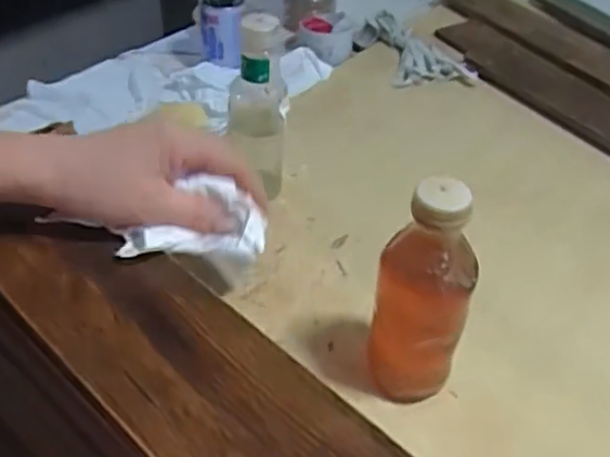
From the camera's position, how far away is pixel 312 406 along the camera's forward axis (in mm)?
323

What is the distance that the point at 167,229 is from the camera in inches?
15.38

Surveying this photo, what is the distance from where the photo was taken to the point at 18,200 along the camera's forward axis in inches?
15.24

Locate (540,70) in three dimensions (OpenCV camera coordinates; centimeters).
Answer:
(33.5, -22.6, 97.9)

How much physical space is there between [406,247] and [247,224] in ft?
0.451

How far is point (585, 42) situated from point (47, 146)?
0.920 metres

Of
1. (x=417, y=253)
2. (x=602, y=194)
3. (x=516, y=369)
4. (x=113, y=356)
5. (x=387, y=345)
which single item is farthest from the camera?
(x=602, y=194)

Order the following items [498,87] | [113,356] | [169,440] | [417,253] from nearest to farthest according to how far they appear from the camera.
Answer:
[169,440]
[113,356]
[417,253]
[498,87]

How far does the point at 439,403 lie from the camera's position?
57.7cm

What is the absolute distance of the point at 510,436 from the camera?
0.560 meters

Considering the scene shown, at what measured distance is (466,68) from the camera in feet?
3.193

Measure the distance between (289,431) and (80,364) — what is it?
0.111 meters

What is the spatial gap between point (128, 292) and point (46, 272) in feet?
0.164

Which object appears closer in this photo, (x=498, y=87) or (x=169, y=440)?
(x=169, y=440)

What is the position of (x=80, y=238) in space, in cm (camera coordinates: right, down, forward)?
(-13.5, 0.6, 40.0)

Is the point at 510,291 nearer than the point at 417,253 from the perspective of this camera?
No

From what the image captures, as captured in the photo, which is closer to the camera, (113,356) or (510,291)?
(113,356)

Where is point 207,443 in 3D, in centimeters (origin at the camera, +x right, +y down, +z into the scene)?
(-4.4, 9.7, 30.8)

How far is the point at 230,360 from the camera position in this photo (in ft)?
1.118

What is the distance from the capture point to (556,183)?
0.816 meters

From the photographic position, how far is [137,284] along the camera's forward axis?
38.1cm

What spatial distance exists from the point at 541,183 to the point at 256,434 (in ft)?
1.979

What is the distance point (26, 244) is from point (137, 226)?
69 millimetres
